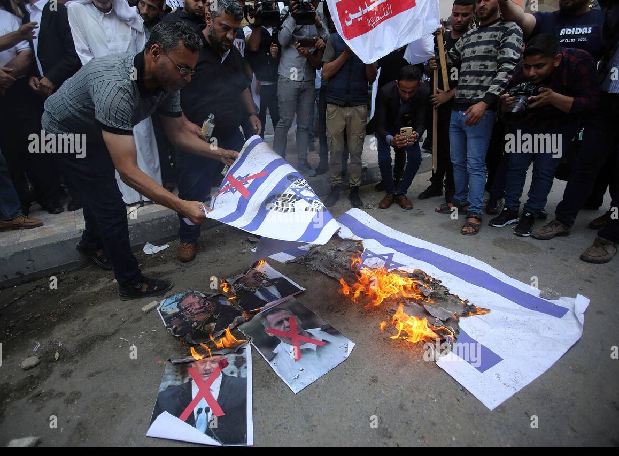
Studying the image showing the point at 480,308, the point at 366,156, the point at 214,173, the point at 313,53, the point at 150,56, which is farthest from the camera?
the point at 366,156

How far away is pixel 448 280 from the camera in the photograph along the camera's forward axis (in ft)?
10.4

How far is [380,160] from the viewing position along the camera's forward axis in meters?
4.93

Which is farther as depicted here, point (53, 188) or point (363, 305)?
point (53, 188)

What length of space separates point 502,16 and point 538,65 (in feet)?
2.93

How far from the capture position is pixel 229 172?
2.89 meters

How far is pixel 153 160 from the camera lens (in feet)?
14.3

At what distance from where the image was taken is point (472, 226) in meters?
4.16

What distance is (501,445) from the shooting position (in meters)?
1.75

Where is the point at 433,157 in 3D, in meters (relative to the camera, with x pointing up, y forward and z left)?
(1.00, 4.92, -1.76)

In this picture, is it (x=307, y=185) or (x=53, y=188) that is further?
(x=53, y=188)

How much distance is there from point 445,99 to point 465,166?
893 mm

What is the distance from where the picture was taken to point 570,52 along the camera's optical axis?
361cm

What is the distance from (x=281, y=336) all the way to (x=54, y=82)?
385cm

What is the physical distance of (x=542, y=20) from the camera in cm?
414

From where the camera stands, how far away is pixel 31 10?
12.8 ft

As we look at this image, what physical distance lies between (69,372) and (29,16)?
13.7 feet

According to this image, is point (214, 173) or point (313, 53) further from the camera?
point (313, 53)

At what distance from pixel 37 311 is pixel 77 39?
2895 millimetres

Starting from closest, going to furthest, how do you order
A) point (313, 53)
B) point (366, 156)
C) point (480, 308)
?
point (480, 308) → point (313, 53) → point (366, 156)

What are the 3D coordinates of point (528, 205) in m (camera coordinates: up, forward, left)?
(0.25, 4.08, -2.56)

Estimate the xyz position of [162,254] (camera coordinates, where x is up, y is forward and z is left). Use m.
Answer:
(-0.30, 3.76, 1.68)
